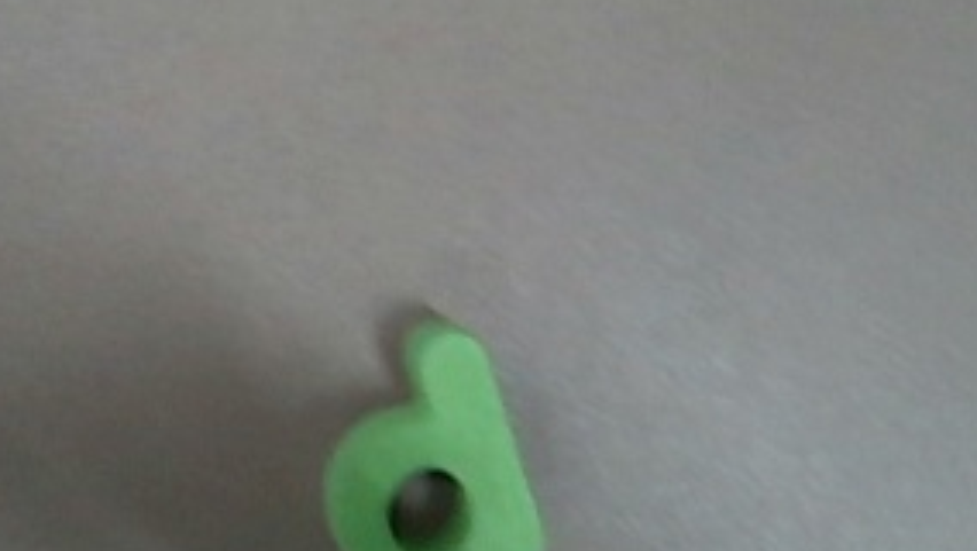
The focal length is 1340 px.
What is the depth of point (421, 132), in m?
0.163
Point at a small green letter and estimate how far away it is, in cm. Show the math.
Position in the image: (445, 449)
Endpoints: (328, 496), (515, 437)
Span in pixels = sqrt((515 - 328)^2 + (496 - 437)^2) = 196 px
True span: about 2.4 cm
Distance = focal length * true span / span in pixels = 1340 * 2.4 / 196 = 16.4 cm
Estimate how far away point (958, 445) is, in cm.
18.0
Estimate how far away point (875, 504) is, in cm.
18.0
